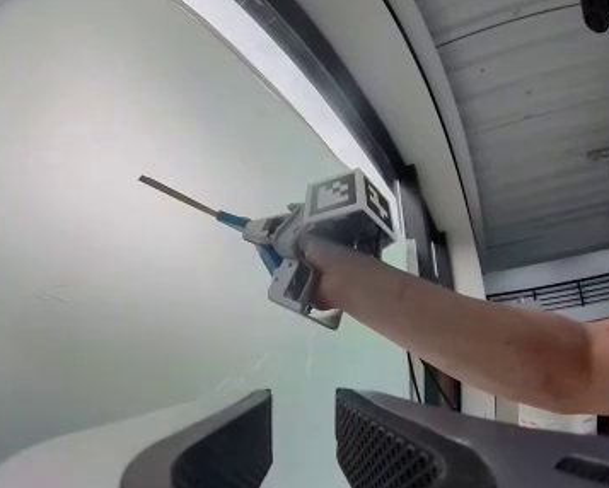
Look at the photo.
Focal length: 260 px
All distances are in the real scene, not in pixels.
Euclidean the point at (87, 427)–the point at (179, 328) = 16.6 cm
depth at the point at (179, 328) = 31.7 cm
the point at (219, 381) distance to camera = 33.8 cm
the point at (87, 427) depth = 18.2 cm
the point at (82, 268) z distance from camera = 24.0 cm
